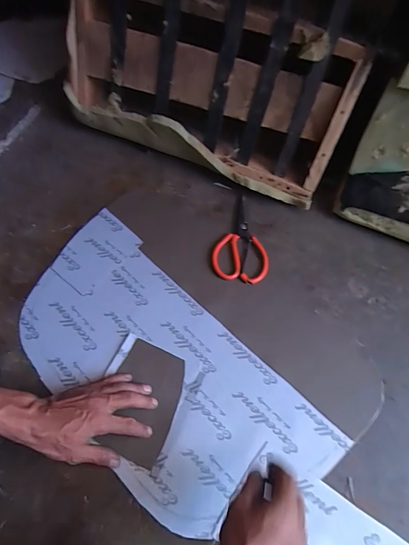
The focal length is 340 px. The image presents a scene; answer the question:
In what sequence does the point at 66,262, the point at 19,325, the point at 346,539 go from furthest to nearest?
the point at 66,262
the point at 19,325
the point at 346,539

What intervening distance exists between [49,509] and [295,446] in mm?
348

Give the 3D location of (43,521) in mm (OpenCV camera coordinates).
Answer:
(-210, 325, 456)

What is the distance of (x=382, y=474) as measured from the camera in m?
0.500

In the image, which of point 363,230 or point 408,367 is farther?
point 363,230

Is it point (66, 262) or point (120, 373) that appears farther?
point (66, 262)

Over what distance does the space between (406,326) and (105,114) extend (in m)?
0.708

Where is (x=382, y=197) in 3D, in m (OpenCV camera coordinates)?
(0.329, -0.139, 0.634)

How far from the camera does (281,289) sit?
61.6 cm

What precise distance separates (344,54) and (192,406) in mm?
606

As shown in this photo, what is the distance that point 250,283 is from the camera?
0.620 meters

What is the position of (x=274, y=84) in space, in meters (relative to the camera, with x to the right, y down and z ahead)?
(0.122, -0.329, 0.594)

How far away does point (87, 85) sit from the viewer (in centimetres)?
70.9

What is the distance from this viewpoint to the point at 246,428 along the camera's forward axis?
51.9 cm

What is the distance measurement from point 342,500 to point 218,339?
27.9cm

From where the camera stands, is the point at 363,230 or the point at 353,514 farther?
the point at 363,230

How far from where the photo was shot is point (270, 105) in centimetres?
61.5

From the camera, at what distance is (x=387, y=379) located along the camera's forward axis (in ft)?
1.834

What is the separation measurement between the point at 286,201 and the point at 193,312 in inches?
11.71

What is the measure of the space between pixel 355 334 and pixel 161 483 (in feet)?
1.253

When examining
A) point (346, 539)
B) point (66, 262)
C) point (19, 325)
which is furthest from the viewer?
point (66, 262)

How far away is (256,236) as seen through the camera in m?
0.665

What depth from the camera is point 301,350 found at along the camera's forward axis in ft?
1.927
